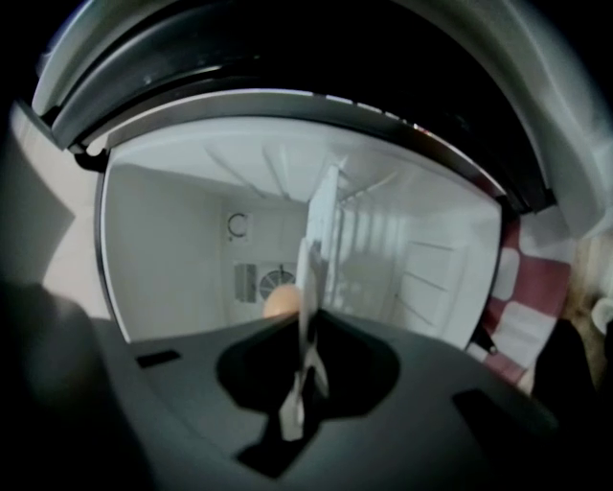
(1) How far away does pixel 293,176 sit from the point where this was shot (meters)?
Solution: Around 0.127 m
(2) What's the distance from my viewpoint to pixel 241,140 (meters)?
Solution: Around 0.070 m
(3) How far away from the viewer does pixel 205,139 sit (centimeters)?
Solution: Around 6.4 cm
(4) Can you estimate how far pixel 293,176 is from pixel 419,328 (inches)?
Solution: Around 12.2 in
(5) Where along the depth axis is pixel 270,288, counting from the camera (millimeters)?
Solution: Around 273 mm
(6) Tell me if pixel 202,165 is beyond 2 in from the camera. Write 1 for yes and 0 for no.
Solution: 1
